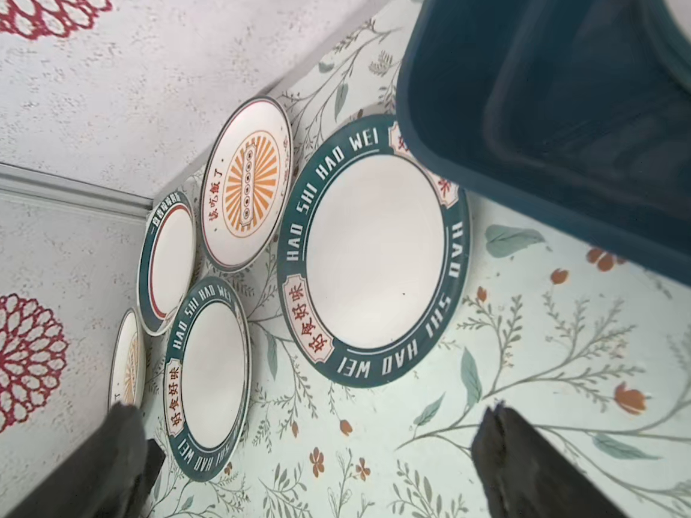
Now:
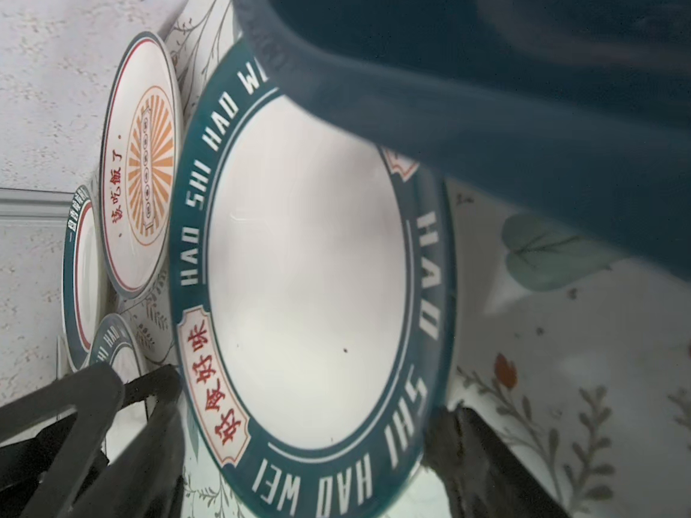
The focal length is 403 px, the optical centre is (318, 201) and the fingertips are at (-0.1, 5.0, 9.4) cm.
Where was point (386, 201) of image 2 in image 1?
[435, 217]
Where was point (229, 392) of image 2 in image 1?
[318, 325]
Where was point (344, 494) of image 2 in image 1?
[400, 360]
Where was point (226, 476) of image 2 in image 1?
[318, 368]
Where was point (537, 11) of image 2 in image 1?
[505, 141]
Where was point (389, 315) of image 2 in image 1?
[430, 272]
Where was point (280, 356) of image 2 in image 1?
[358, 298]
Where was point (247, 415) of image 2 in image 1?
[331, 336]
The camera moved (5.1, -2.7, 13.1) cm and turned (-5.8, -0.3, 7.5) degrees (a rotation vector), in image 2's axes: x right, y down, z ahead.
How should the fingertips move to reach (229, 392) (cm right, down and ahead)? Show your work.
Match in image 1: (318, 325)
Lens distortion: small
With the camera's turn undone = (318, 325) rotated by (5.8, 0.3, -7.5) degrees = (333, 281)
Parallax in y = 281 − 392 = -111 px
Pixels from centre = 281 − 201 = 80 px
Depth = (focal length × move down − pixels from centre × move ahead) ÷ parallax = (403 × (-2.7) − 80 × 13.1) ÷ (-111) = (-1088.1 − 1048) ÷ (-111) = -2136.1 ÷ (-111) = 19.2 cm
Right of the camera ≈ -4.3 cm
Down from the camera ≈ 8.6 cm
From the fingertips = (right, down, depth) − fingertips = (-4.3, 8.6, 19.2) − (-0.1, 5.0, 9.4) = (-4.2, 3.6, 9.8) cm
Would the fingertips close on that exact spot? no
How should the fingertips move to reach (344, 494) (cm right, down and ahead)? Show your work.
Match in image 1: (400, 360)
Lens distortion: small
With the camera's turn undone = (400, 360) rotated by (5.8, 0.3, -7.5) degrees = (416, 303)
Parallax in y = 303 − 494 = -191 px
Pixels from centre = 303 − 201 = 102 px
Depth = (focal length × move down − pixels from centre × move ahead) ÷ parallax = (403 × (-2.7) − 102 × 13.1) ÷ (-191) = (-1088.1 − 1336.2) ÷ (-191) = -2424.3 ÷ (-191) = 12.7 cm
Right of the camera ≈ 0.8 cm
Down from the camera ≈ 8.7 cm
From the fingertips = (right, down, depth) − fingertips = (0.8, 8.7, 12.7) − (-0.1, 5.0, 9.4) = (0.9, 3.7, 3.3) cm
Would the fingertips close on that exact spot? no
